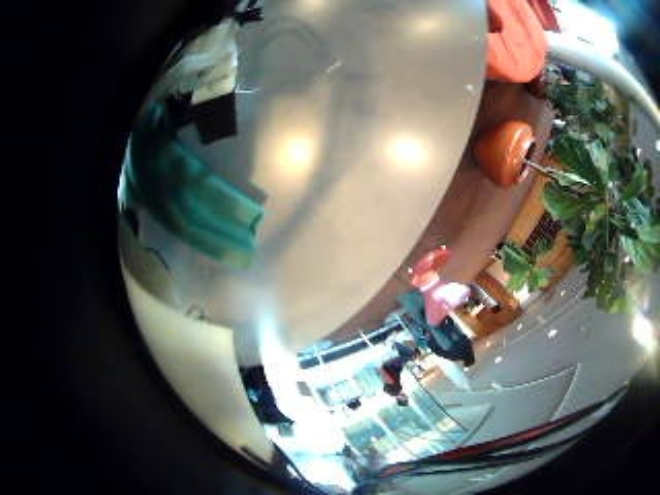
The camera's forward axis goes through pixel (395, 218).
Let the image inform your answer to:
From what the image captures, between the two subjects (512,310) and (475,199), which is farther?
(512,310)

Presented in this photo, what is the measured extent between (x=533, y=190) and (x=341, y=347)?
6.418 metres

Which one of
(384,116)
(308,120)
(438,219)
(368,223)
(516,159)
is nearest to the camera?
(308,120)

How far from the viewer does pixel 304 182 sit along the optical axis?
0.081 m

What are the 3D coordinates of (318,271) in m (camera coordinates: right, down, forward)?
(-0.069, 0.047, 0.123)

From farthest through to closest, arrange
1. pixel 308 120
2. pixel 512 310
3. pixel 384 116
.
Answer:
1. pixel 512 310
2. pixel 384 116
3. pixel 308 120

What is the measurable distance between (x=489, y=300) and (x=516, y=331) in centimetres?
221.5

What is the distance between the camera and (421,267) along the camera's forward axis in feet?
3.707

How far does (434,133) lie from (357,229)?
0.328ft

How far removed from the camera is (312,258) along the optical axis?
0.113 meters

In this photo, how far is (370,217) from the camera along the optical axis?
0.124m

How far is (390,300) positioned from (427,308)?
1259mm

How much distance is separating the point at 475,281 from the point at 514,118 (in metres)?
7.019

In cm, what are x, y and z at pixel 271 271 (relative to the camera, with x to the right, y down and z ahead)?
(-9.7, 4.1, 9.5)

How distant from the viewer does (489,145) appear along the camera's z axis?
1145 mm

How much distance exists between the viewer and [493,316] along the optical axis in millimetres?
5394

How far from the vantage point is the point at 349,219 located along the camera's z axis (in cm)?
11.4

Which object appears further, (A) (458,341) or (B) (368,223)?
(A) (458,341)

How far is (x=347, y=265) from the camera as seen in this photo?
140 millimetres

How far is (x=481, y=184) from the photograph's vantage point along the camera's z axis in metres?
1.842

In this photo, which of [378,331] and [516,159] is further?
[378,331]

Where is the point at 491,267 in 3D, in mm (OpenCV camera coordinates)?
(4633, 2384, 6574)

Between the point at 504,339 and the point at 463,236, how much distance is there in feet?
16.423
